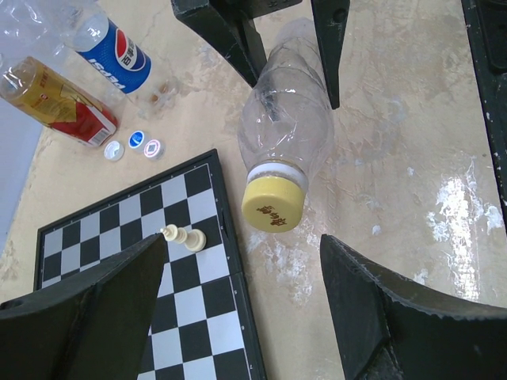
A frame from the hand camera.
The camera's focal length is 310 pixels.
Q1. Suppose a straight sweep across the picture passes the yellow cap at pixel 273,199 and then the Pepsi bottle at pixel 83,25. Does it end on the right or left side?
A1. left

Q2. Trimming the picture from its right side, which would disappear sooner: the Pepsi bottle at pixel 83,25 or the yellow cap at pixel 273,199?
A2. the yellow cap

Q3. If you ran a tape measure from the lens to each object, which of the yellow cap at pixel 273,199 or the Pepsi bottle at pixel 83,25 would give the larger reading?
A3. the Pepsi bottle

